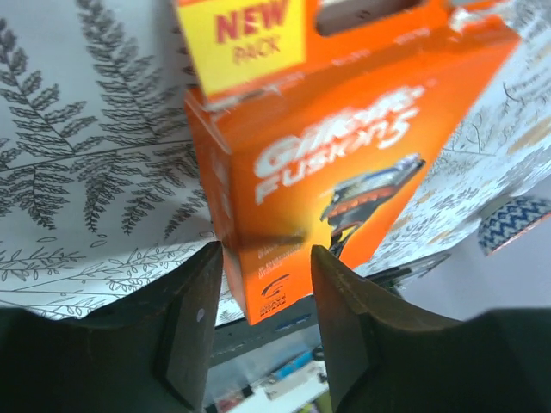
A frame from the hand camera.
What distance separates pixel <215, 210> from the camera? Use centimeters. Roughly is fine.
About 12 centimeters from the camera.
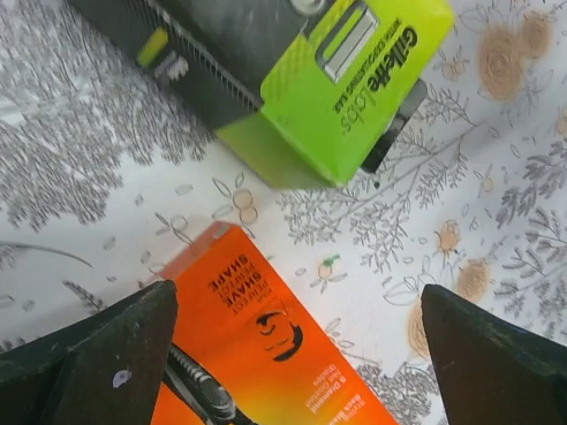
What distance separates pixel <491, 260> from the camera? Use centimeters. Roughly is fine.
About 29 centimeters from the camera.
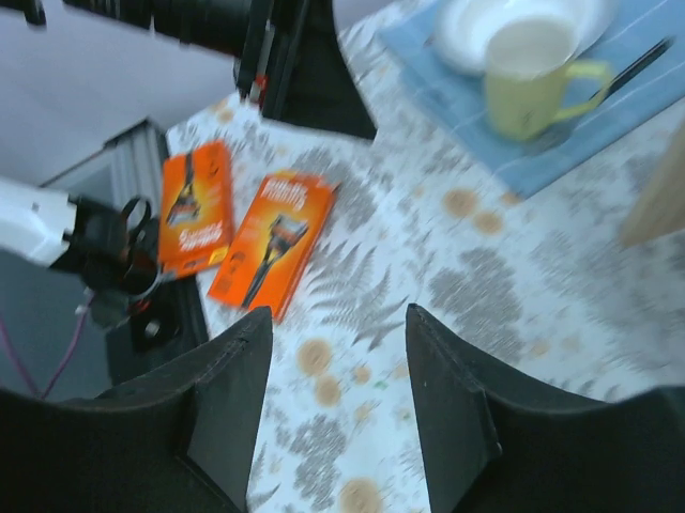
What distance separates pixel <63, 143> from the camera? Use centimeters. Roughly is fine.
About 70 centimeters from the camera.
